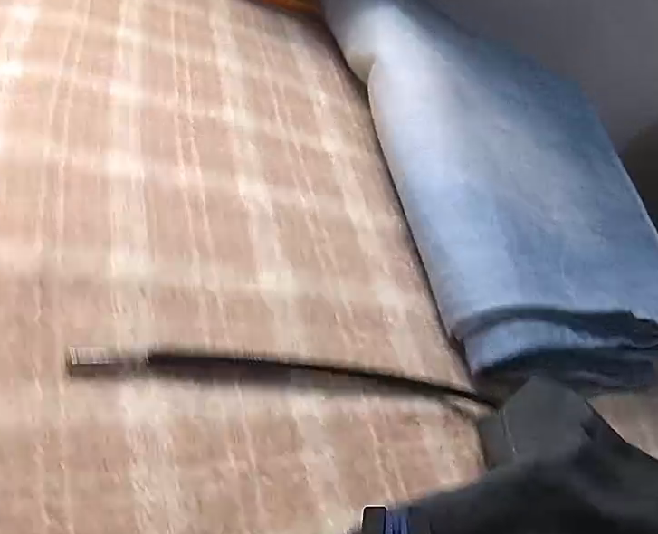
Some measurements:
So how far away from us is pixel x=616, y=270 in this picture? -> approximately 281 millimeters
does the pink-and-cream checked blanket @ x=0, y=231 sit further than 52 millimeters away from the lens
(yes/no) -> yes
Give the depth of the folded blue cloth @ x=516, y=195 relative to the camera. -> approximately 257 millimeters
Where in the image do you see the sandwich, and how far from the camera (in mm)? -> I don't see any sandwich in this image.
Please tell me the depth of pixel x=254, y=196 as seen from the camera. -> approximately 196 millimeters
